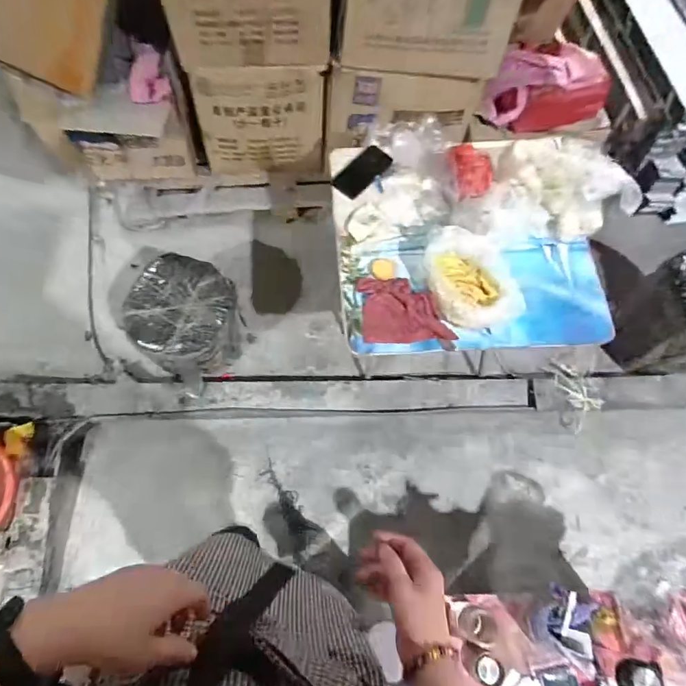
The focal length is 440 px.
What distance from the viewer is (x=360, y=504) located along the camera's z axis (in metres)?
1.321

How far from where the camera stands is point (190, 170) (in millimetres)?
1538

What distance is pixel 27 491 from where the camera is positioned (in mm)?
1182

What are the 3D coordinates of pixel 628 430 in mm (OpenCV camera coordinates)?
(933, 291, 1552)

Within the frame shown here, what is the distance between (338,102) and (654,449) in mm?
1493

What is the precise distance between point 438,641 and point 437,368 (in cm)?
116.1

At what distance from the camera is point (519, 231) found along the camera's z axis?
3.582 ft

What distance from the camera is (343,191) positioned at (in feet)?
3.718

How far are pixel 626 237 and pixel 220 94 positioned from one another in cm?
168.9

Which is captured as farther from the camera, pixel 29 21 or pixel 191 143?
pixel 191 143

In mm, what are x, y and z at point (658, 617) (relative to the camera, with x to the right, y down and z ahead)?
(646, 571, 969)

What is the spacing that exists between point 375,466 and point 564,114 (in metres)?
1.380

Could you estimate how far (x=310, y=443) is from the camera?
4.511 ft

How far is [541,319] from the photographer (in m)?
1.089

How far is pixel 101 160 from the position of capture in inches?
58.48

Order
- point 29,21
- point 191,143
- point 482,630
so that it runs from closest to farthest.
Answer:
1. point 482,630
2. point 29,21
3. point 191,143

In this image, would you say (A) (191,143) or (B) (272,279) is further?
(B) (272,279)

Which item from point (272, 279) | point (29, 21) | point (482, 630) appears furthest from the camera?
point (272, 279)

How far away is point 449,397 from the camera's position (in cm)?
150.6

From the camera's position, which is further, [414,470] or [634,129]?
[634,129]

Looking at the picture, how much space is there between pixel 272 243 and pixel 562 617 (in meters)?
1.366

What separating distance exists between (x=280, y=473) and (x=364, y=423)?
1.003ft

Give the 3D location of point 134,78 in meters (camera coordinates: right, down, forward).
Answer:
(-0.627, -0.787, 1.272)
